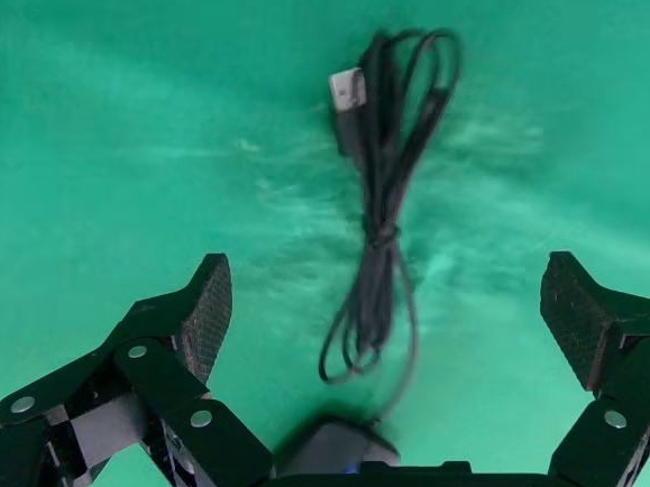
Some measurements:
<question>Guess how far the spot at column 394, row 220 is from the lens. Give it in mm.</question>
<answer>173 millimeters</answer>
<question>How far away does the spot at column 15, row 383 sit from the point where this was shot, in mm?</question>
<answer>177 millimeters</answer>
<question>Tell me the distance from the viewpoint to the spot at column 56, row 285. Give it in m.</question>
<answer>0.166 meters</answer>
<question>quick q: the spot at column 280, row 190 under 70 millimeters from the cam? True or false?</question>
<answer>false</answer>
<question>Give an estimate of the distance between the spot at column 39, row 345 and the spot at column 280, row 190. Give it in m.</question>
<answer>0.098 meters</answer>
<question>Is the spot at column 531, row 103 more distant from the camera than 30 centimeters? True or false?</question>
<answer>false</answer>
